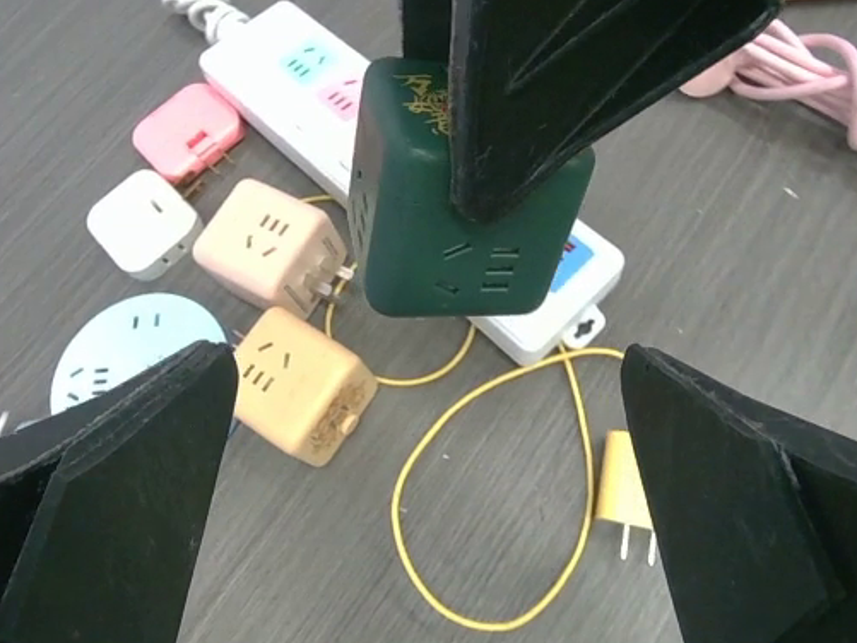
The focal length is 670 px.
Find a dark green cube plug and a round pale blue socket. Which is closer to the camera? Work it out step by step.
Dark green cube plug: pixel (428, 262), depth ≈ 18.1 cm
Round pale blue socket: pixel (142, 330), depth ≈ 37.2 cm
Depths: 18.1 < 37.2
Answer: dark green cube plug
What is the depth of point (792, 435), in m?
0.09
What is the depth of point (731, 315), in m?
0.37
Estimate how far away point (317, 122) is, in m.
0.41
